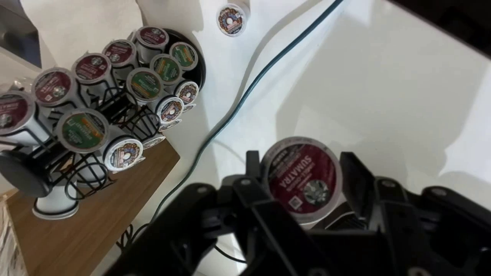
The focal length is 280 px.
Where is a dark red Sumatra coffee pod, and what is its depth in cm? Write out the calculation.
Location: (302, 175)
Edge pixels: (273, 145), (334, 207)
Size in the image = √((334 - 273)² + (207 - 145)²) = 87 px
Actual size ≈ 4.7 cm
Distance from the camera = focal length × actual size / size in the image = 280 × 4.7 / 87 = 15.1 cm
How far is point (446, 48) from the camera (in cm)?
40.8
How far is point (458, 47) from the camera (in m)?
0.404
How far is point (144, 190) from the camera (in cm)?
56.5
